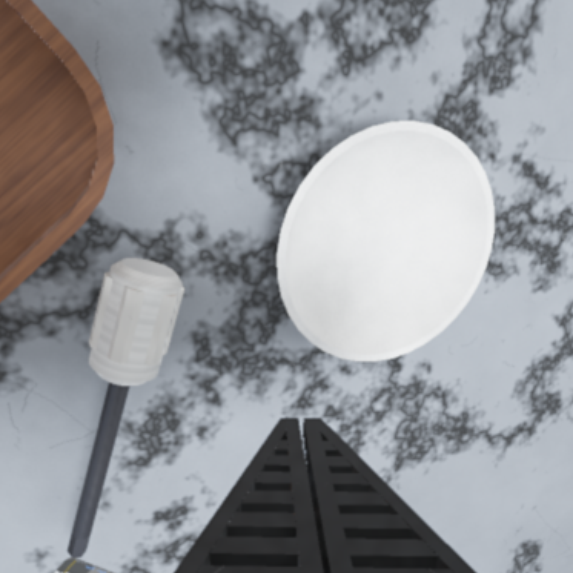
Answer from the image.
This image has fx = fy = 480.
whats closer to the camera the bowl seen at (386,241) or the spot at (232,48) spot at (232,48)
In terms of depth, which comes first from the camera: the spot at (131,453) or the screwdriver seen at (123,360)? screwdriver seen at (123,360)
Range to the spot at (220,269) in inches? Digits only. 7.3
